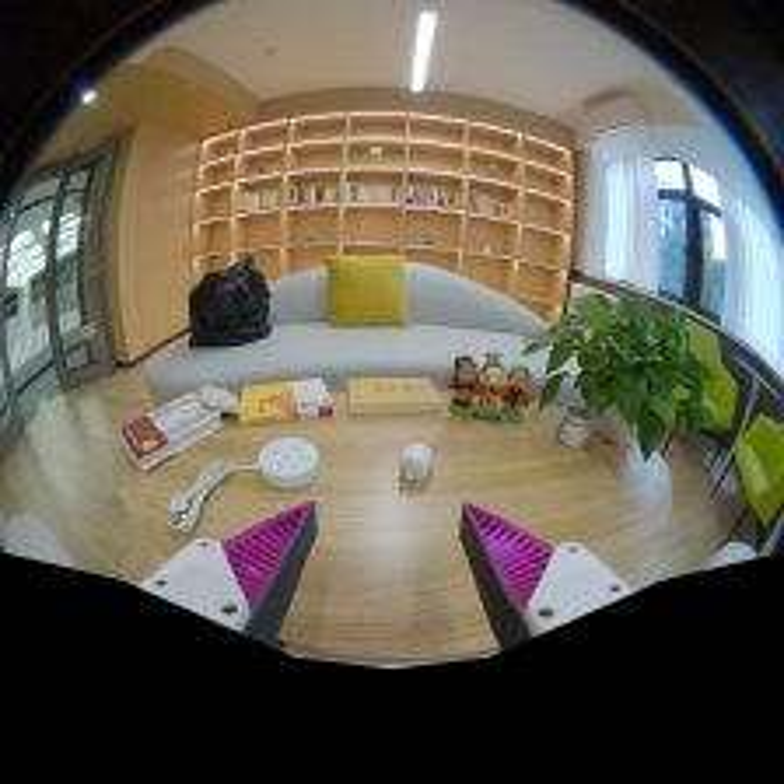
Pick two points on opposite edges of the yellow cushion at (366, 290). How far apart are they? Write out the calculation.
True size: about 35.7 cm
Endpoints: (330, 290), (404, 290)
Size in the image = 404 - 330 = 74 px
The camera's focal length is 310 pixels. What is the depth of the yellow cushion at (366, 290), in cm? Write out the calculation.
Distance = focal length * true size / size in the image = 310 * 35.7 / 74 = 149.6 cm
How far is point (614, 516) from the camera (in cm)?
38.0
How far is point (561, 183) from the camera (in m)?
2.248
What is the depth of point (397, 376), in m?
1.085
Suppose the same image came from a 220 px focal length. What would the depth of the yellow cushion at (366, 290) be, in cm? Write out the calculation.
Distance = focal length * true size / size in the image = 220 * 35.7 / 74 = 106.1 cm
